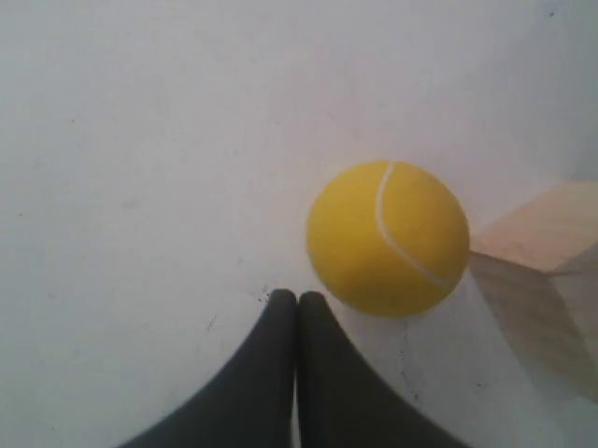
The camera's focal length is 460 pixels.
- the wooden cube located at (542, 280) depth (from camera): 5.9 inches.
- the wooden cube located at (542, 280) to the surface at (296, 238) dist: 3.6 inches.
- distance camera to the surface at (212, 62): 7.3 inches.
